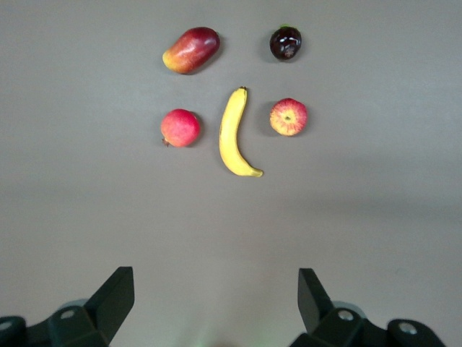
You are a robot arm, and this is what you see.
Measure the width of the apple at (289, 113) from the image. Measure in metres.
0.072 meters

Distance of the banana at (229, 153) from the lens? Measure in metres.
0.590 meters

